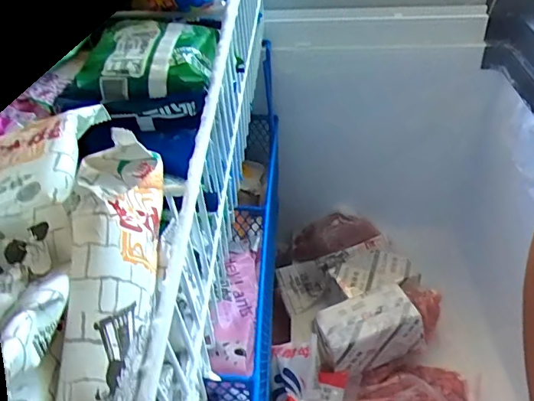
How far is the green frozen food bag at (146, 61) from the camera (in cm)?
34.9
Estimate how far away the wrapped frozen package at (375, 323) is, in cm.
60.0
